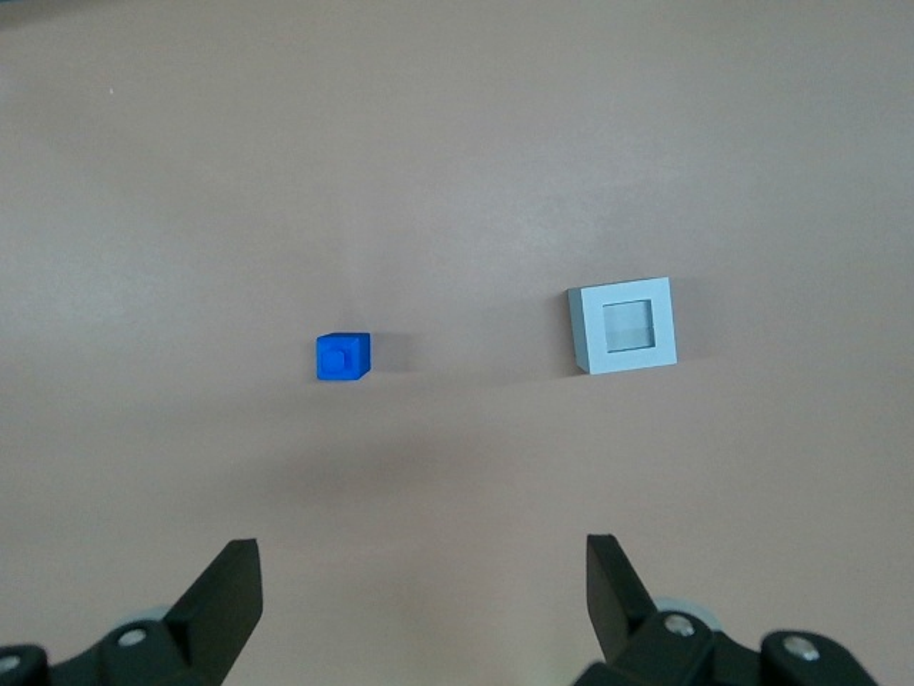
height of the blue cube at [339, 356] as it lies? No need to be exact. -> About 3 inches.
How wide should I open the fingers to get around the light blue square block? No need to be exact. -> About 4 inches.
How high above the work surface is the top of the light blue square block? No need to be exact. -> About 3 inches.
